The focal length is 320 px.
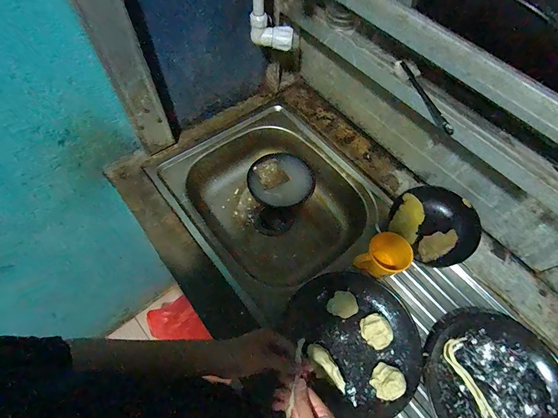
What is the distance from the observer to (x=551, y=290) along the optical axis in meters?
0.648

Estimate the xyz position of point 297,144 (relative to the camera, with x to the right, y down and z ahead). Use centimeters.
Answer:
(5.2, -18.0, 87.6)

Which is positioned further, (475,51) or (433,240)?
(433,240)

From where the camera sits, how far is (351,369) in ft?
1.875

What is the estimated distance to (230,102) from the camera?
0.862m

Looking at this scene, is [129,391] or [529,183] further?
[529,183]

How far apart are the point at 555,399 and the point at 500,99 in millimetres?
536

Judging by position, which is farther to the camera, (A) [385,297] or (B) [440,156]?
(B) [440,156]

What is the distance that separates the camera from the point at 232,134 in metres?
0.853

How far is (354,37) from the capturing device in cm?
62.5

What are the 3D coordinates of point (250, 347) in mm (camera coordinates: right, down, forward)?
(-41, 201, 457)

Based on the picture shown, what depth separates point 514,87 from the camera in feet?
1.383

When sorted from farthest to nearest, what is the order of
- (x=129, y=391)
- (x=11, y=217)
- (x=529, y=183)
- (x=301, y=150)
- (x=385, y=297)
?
(x=301, y=150) → (x=11, y=217) → (x=385, y=297) → (x=529, y=183) → (x=129, y=391)

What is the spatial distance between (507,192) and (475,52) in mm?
305

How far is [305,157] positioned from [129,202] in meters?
0.462

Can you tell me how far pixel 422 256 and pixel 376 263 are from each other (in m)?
0.131

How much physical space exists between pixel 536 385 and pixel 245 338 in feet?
1.780

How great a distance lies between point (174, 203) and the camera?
710mm

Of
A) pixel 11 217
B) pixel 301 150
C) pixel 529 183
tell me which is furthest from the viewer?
pixel 301 150

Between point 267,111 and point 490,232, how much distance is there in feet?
2.058

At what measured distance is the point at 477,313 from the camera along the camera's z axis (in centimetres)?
62.3

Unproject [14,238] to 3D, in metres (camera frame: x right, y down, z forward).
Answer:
(-0.588, 0.066, 0.699)

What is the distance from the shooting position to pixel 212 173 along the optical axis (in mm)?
853
